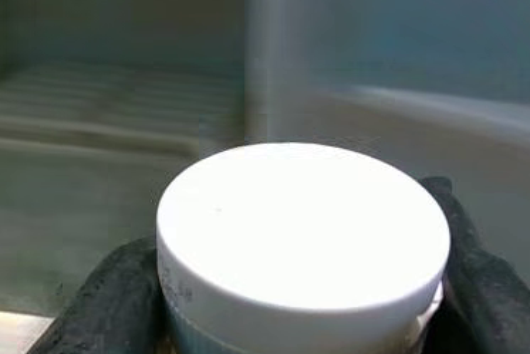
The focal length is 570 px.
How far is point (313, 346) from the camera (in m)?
0.063
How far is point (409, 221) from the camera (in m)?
0.075
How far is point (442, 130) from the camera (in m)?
0.250
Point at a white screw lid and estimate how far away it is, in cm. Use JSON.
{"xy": [303, 252], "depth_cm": 6.9}
